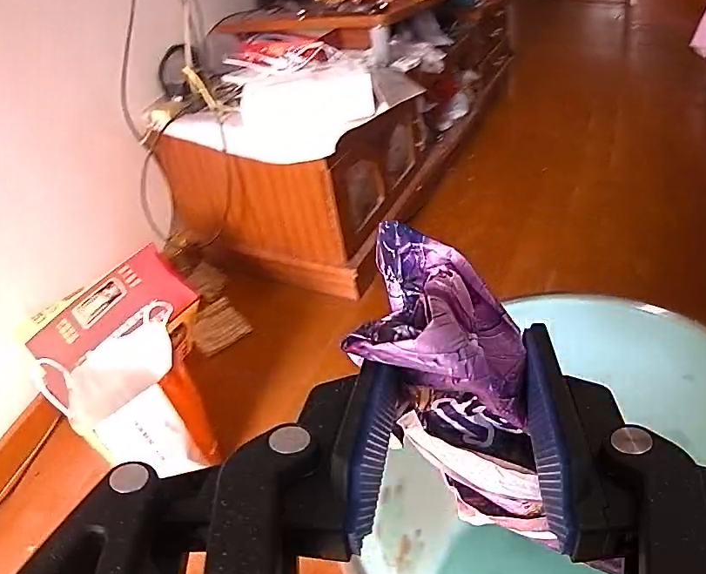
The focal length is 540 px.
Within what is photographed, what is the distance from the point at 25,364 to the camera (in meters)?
0.98

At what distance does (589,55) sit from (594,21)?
79.1 centimetres

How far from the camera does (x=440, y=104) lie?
1527mm

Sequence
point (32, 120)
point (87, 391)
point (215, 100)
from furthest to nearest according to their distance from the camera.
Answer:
point (215, 100), point (32, 120), point (87, 391)

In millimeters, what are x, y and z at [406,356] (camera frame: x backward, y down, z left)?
(-104, 14, -10)

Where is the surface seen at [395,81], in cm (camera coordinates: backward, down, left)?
(-110.2, -44.2, -8.4)

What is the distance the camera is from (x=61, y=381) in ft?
2.69

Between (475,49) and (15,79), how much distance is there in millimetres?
1415

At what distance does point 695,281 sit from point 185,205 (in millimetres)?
1230

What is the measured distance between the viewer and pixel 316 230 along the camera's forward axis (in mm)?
1119

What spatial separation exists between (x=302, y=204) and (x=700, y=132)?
149.1 centimetres

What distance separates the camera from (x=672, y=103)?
5.888ft

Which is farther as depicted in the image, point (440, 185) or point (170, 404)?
point (440, 185)

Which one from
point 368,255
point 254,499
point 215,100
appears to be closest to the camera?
point 254,499

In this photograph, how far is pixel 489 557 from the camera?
0.39 meters

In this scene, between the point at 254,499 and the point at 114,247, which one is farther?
the point at 114,247

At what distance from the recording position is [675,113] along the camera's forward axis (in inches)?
68.26

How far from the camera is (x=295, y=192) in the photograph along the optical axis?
1063 mm

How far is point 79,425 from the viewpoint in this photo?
29.50 inches

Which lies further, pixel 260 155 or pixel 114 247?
pixel 114 247

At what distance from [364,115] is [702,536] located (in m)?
0.97

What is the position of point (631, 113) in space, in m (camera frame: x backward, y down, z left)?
(-1.767, -0.647, -1.049)

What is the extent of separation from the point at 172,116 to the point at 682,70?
2304mm
